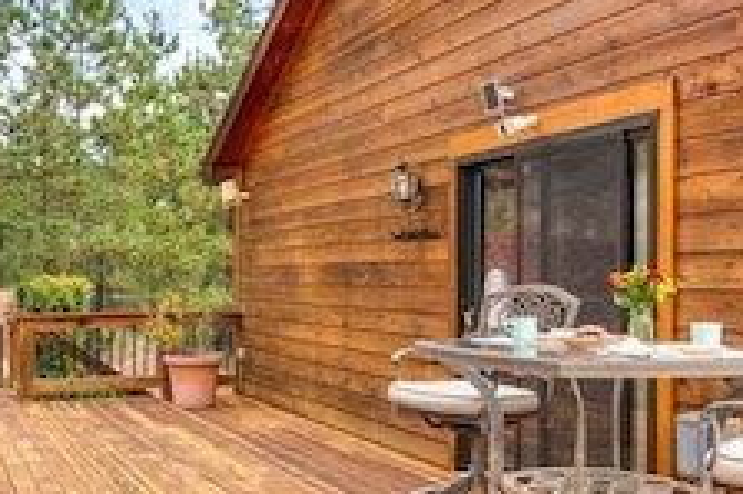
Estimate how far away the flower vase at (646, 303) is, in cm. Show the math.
Endpoints: (642, 264), (642, 342)
True size ~ 24.2 cm
Size in the image = 342 - 264 = 78 px
Focal length ~ 940 px
Depth = focal length * true size / size in the image = 940 * 24.2 / 78 = 291.6 cm
